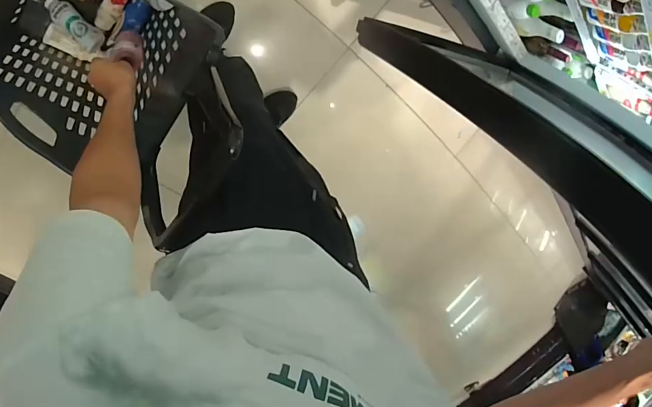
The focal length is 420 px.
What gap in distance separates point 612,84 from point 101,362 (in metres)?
1.545

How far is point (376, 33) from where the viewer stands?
107.6 cm

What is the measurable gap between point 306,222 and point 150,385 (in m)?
0.431

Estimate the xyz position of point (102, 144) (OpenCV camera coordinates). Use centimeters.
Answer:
(-27.5, -7.0, 46.2)

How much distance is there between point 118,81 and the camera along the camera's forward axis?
56.4 cm

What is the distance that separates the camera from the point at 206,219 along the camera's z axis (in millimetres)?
519

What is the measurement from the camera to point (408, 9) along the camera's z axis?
1.504 meters

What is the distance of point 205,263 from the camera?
0.482 metres

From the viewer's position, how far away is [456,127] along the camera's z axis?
1.975 m

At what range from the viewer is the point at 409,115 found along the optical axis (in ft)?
5.878

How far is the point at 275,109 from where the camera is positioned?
60.39 inches

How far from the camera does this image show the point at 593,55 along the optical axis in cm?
110.5

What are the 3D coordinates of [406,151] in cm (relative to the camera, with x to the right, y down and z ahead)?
(38.9, -23.4, 196.2)

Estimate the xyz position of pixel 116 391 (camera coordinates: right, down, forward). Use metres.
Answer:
(-0.096, 0.097, 0.173)
